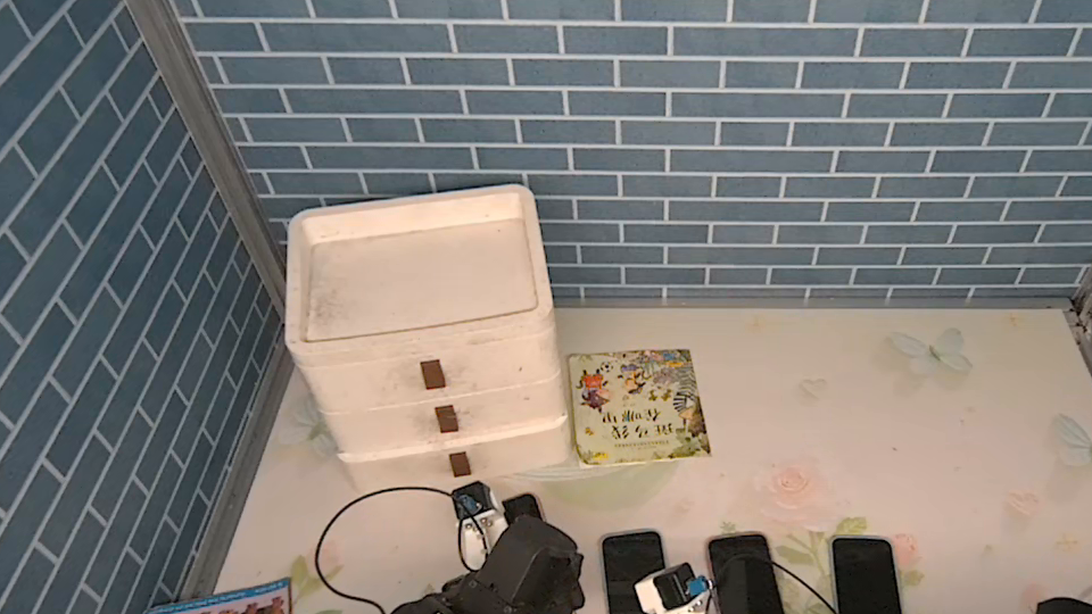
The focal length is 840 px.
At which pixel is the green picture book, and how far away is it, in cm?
(638, 405), 111.4 cm
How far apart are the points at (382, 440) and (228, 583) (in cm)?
23.9
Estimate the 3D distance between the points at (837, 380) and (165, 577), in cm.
86.3
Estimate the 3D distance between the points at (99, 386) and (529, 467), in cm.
45.4
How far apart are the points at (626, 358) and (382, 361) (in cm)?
37.8
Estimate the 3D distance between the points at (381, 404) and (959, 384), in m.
0.757
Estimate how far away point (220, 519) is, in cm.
106.1
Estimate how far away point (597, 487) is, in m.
1.038
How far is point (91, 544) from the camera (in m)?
0.830
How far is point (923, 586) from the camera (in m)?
0.952
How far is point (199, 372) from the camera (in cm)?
103.5
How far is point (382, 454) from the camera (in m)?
0.966
